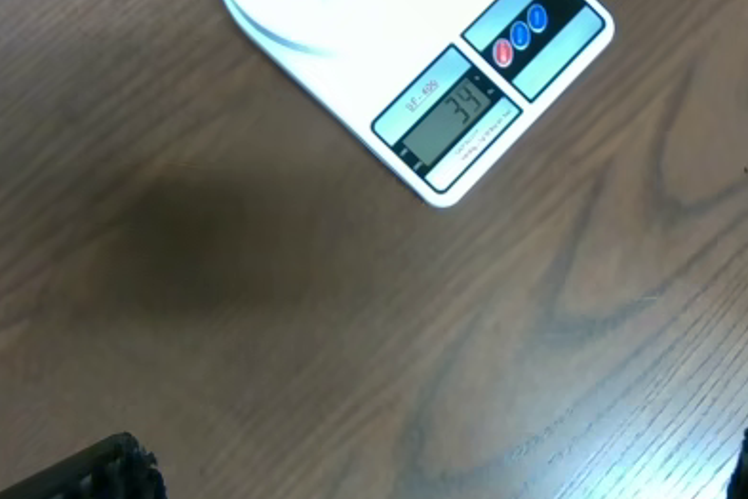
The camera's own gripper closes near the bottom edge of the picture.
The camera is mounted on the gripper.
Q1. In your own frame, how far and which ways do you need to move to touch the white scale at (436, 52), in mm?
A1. left by 7, then up by 25, then forward by 288

